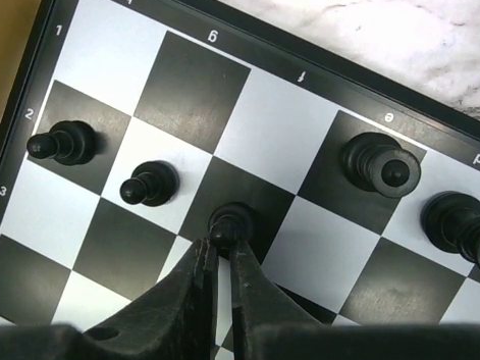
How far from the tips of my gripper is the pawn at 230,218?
That's about 0.011 m.

